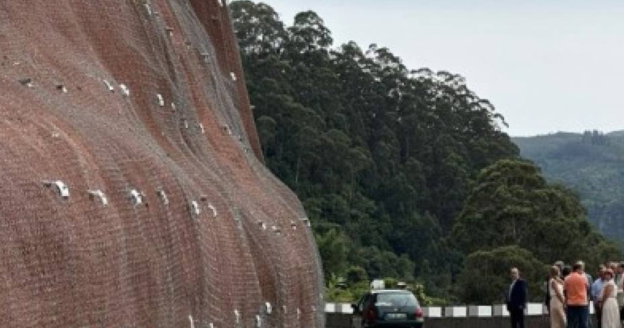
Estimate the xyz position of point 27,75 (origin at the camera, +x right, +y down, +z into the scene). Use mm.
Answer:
(-4049, -1251, 26229)

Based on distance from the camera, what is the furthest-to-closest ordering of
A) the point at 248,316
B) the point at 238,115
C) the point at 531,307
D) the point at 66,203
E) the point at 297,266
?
1. the point at 531,307
2. the point at 238,115
3. the point at 297,266
4. the point at 248,316
5. the point at 66,203

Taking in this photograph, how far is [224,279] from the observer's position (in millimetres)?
29939

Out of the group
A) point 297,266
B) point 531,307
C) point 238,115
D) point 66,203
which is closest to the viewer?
point 66,203

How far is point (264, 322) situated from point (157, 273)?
7.64 metres

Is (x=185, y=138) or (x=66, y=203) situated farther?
(x=185, y=138)

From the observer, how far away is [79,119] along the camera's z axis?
25.8 meters

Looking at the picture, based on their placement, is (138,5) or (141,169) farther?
(138,5)

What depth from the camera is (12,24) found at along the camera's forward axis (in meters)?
28.0

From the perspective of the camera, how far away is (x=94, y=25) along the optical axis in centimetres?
3239

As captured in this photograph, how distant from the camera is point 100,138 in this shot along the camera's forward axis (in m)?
25.1

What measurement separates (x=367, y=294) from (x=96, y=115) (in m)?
26.5

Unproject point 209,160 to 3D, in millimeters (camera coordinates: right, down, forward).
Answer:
(-2019, -73, 36396)

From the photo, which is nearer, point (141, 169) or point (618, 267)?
point (141, 169)

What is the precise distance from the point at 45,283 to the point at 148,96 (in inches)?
518

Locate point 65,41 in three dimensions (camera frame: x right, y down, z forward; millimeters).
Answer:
(-4006, -1995, 29955)

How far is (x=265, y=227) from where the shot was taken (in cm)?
3520

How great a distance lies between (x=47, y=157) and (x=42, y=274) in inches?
91.3

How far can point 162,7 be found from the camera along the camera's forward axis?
4036cm

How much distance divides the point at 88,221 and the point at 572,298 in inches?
696

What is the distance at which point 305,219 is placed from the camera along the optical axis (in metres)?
41.0

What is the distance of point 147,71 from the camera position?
3328 cm

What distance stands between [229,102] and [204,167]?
11445 mm
